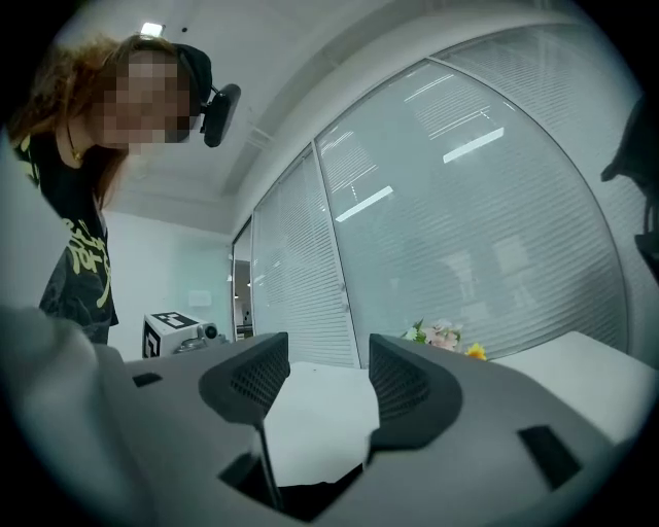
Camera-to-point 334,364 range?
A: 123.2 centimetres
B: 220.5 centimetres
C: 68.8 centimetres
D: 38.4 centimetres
C

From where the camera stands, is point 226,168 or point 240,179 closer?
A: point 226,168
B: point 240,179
A

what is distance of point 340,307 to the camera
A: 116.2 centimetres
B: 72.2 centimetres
B

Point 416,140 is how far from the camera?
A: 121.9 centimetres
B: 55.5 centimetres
B

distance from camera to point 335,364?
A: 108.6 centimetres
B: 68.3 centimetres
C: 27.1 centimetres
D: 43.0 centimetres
B

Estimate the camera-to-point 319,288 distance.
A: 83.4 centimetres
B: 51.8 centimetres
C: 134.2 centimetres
A

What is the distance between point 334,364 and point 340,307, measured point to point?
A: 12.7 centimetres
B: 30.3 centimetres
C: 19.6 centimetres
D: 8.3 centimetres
B

